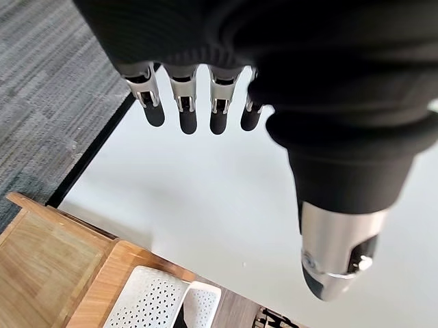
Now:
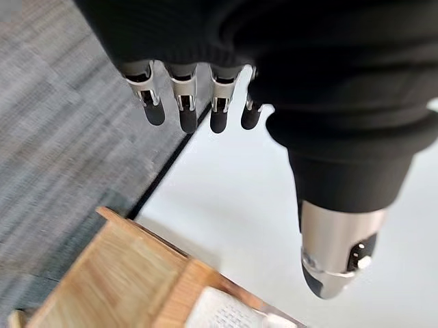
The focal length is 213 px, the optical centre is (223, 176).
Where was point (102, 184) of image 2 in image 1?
[11, 166]
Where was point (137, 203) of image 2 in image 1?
[58, 187]
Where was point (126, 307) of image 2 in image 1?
[48, 295]
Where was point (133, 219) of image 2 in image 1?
[54, 205]
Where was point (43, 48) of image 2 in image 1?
out of view
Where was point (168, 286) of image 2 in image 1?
[93, 269]
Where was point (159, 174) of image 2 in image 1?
[83, 155]
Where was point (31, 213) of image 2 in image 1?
out of view
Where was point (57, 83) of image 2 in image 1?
out of view
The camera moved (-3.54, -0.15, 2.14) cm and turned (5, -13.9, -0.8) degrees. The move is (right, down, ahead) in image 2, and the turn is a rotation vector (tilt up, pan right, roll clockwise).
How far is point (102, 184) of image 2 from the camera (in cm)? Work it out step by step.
In image 1: (11, 166)
Lens distortion: small
Without the rotation = (11, 166) rotated by (-5, 13.9, 0.8) degrees = (95, 183)
Parallax in x = 95 - 102 = -7 px, too small to triangulate
Depth ~ 60.2 cm
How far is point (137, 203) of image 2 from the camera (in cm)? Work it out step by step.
In image 1: (58, 187)
Lens distortion: small
Without the rotation = (58, 187) rotated by (-5, 13.9, 0.8) degrees = (128, 201)
Parallax in x = 128 - 137 = -9 px, too small to triangulate
Depth ~ 70.3 cm
